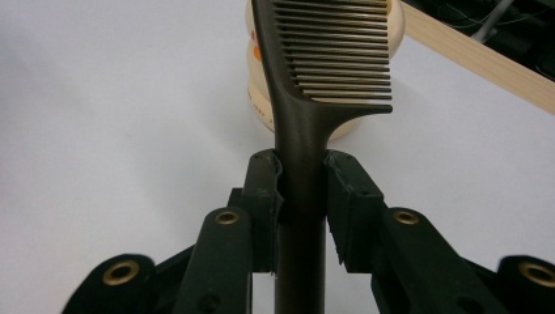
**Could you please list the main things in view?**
Comb, gripper jaws, cream-coloured object, white surface, cables

**Report the depth value at the spot at <66, 293>. Use cm.**
about 16.7 centimeters

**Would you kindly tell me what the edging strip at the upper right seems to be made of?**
Light wood or wood-look material

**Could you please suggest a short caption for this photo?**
Gripper holding a dark comb

